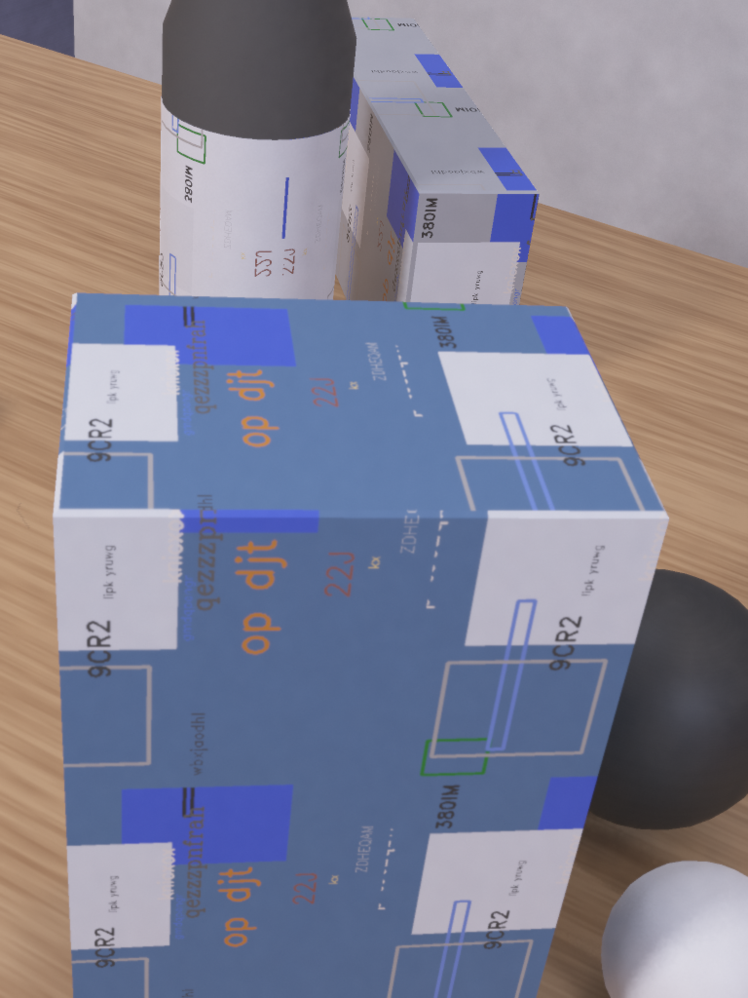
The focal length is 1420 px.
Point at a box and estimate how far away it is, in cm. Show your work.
Pixel: (335, 639)
Edge pixels: (59, 644), (629, 660)
Size in the image = √((629 - 59)² + (660 - 644)²) = 570 px
Actual size ≈ 9.1 cm
Distance = focal length × actual size / size in the image = 1420 × 9.1 / 570 = 22.7 cm
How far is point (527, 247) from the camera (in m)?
0.498
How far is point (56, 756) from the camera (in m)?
0.374
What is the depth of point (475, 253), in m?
0.495
